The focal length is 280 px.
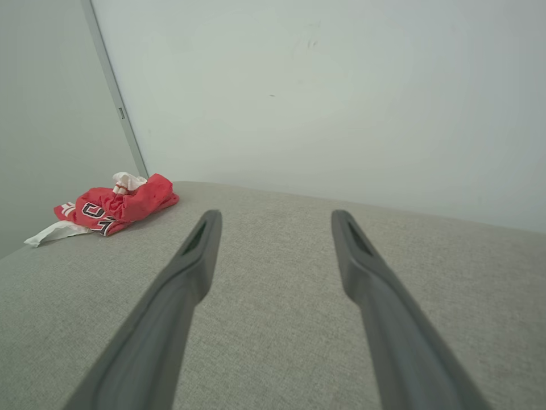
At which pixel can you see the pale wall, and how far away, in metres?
[367, 86], 0.520 metres

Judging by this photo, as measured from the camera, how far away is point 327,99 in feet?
1.868

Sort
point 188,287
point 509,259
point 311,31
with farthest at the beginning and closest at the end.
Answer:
1. point 311,31
2. point 509,259
3. point 188,287

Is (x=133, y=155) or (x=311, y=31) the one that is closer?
(x=311, y=31)

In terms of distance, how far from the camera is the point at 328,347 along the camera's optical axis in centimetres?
22.3

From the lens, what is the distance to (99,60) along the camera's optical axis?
0.859 m

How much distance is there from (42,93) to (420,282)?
1.011 meters

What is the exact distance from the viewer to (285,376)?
0.208 metres

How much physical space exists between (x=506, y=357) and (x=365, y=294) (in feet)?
0.673

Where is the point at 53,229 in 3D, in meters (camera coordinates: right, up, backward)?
(-0.373, -0.042, -0.464)

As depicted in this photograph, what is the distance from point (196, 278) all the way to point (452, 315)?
9.56 inches

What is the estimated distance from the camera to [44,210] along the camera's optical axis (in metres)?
0.816

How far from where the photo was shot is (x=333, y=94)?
56.0 centimetres

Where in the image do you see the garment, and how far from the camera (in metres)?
(119, 206), 0.434 metres

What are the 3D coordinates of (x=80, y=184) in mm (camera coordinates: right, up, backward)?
(-623, 66, -888)

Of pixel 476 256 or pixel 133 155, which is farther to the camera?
pixel 133 155

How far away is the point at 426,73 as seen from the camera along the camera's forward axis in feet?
1.511

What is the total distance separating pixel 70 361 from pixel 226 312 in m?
0.150

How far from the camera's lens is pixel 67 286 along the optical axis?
344mm
